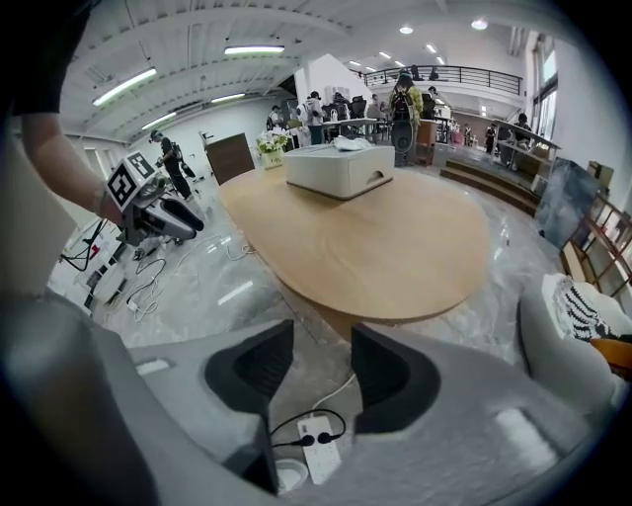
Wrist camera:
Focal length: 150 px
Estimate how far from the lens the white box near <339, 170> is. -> The white box near <339, 170> sits about 26.0 centimetres away.
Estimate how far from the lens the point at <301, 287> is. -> The point at <301, 287> sits about 15.8 centimetres away.
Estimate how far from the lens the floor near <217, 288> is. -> The floor near <217, 288> sits about 76.1 centimetres away.
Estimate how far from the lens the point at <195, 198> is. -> The point at <195, 198> sits about 268.5 centimetres away.
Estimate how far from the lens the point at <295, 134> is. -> The point at <295, 134> sits about 368.5 centimetres away.
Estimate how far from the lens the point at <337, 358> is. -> The point at <337, 358> sits about 45.2 centimetres away.
